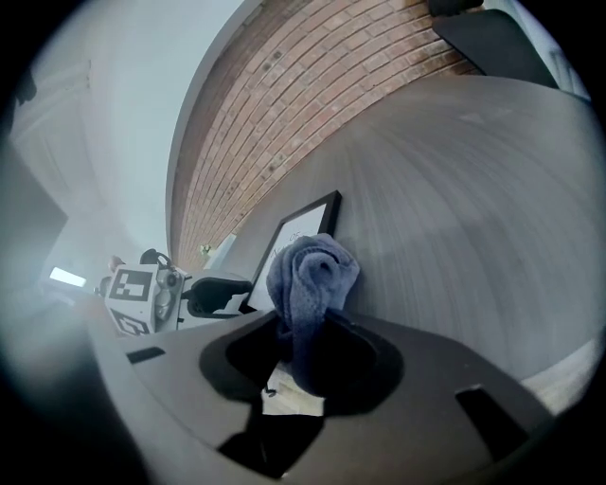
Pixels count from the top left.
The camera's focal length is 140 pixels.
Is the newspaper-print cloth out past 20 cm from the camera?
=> This photo doesn't show any newspaper-print cloth.
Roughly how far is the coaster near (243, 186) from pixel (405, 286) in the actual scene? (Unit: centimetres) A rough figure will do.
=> I don't see a coaster.
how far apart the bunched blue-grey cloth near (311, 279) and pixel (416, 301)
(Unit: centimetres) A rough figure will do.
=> Approximately 7 cm
